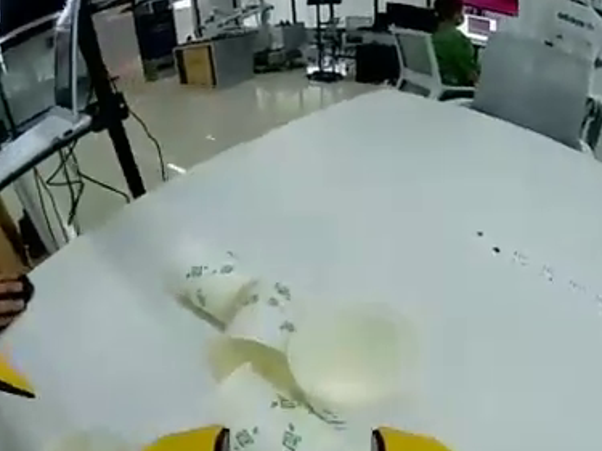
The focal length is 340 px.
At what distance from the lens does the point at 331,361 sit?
0.186 meters

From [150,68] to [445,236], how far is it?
633.7 cm

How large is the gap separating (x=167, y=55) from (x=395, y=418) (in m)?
6.519

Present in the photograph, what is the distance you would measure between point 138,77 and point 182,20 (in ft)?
4.399

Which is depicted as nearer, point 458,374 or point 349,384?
point 349,384

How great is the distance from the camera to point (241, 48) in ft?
13.694

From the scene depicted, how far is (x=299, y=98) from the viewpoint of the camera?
3.427 metres

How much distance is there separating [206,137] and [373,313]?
2792mm

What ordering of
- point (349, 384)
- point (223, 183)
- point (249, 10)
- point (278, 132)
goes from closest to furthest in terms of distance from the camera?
point (349, 384) → point (223, 183) → point (278, 132) → point (249, 10)

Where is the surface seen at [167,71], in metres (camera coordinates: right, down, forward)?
(-2.375, -2.865, 5.349)

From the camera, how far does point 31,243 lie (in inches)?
60.59

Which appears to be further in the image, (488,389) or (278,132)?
(278,132)

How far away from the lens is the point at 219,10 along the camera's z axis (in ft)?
13.911

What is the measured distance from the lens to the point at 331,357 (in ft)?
0.619

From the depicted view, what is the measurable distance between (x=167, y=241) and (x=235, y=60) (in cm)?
445.5

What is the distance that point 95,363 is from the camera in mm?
274

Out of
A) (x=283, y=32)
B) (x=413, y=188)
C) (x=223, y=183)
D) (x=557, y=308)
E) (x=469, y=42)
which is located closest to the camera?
(x=557, y=308)

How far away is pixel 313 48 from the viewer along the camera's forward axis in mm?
4666

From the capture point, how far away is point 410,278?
1.128 ft

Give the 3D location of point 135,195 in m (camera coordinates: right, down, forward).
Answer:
(-0.375, -0.077, 0.704)

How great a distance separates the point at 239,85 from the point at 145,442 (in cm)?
454.0

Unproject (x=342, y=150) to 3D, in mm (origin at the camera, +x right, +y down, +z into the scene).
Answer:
(77, -141, 613)

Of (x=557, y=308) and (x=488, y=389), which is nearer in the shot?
(x=488, y=389)
